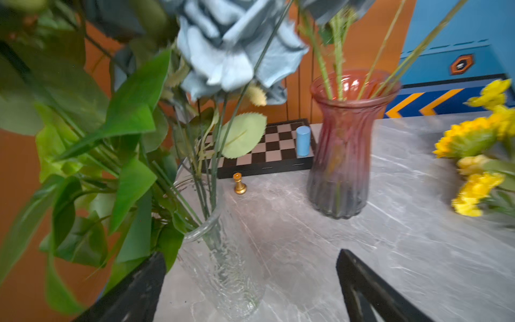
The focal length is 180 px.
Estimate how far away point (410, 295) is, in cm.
23.5
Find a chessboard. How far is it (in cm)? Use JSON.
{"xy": [278, 150], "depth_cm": 43.7}
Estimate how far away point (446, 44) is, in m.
0.410
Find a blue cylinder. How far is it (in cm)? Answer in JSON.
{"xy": [302, 141], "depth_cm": 38.4}
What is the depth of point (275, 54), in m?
0.128
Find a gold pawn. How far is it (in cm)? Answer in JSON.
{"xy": [239, 184], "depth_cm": 40.3}
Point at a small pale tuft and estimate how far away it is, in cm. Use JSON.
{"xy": [256, 96], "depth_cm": 13.6}
